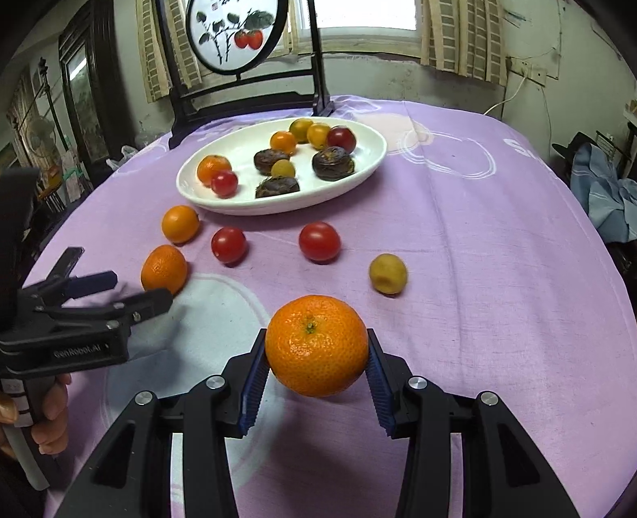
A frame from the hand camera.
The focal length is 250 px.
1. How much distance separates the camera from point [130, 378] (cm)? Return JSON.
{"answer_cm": 13.2}
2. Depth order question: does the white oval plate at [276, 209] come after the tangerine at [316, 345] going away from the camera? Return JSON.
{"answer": true}
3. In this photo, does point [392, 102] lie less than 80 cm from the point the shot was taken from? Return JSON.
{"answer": true}
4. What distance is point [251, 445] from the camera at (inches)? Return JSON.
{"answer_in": 4.2}
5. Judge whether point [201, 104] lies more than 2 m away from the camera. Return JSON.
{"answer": false}
